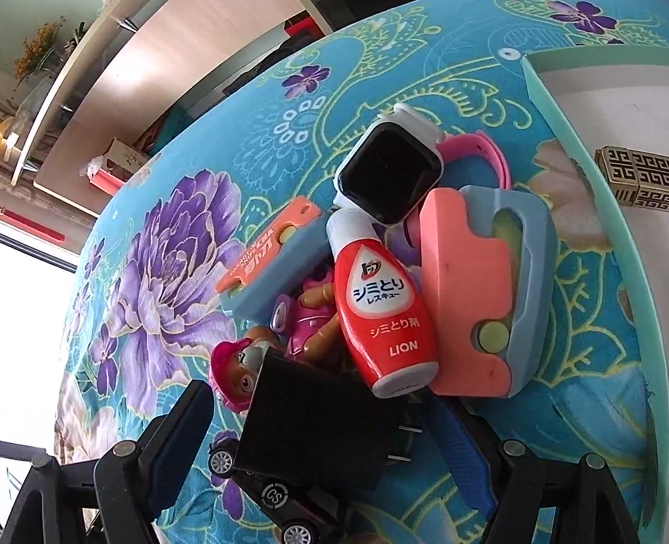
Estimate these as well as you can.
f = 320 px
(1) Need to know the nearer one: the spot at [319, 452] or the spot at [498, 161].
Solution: the spot at [319, 452]
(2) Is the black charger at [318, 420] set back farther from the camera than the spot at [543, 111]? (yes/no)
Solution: no
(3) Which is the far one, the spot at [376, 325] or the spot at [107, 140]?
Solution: the spot at [107, 140]
